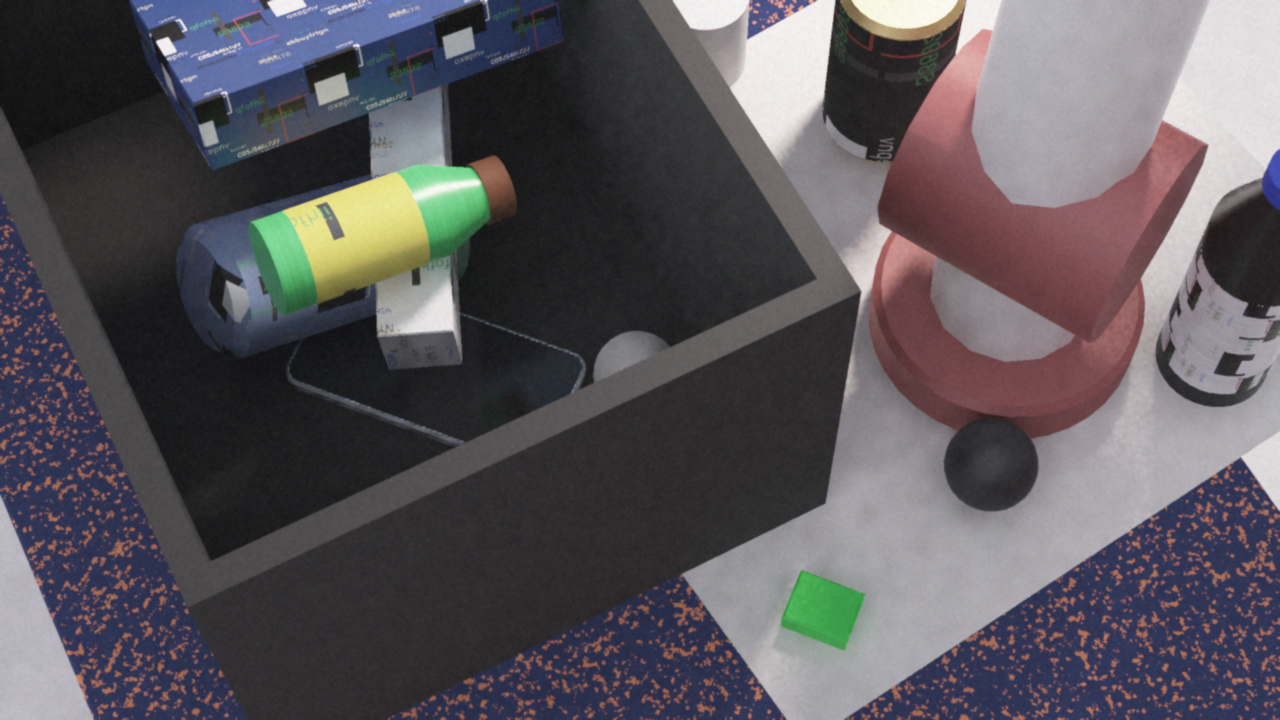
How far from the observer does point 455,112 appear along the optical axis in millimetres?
1202

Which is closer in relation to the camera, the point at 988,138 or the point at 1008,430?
the point at 988,138

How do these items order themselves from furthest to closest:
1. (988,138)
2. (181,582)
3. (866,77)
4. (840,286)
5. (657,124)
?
(866,77) → (657,124) → (988,138) → (840,286) → (181,582)

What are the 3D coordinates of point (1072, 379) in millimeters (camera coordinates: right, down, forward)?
(216, 10, 1088)

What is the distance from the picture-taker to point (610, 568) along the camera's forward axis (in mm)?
1025

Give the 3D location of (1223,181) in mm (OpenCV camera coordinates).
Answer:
(317, -97, 1181)

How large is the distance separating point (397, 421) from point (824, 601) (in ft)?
0.772

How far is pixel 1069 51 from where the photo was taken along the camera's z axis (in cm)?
88.1

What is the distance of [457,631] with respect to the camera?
997mm

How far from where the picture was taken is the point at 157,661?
1061 millimetres

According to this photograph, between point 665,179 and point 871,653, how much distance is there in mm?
251

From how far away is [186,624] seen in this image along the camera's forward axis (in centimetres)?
106.9

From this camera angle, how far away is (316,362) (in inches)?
44.18

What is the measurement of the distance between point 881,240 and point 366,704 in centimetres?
37.3

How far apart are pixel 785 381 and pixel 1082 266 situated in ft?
0.479

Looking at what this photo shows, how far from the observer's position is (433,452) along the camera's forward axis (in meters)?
1.107

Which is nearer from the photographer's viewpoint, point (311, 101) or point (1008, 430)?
point (311, 101)
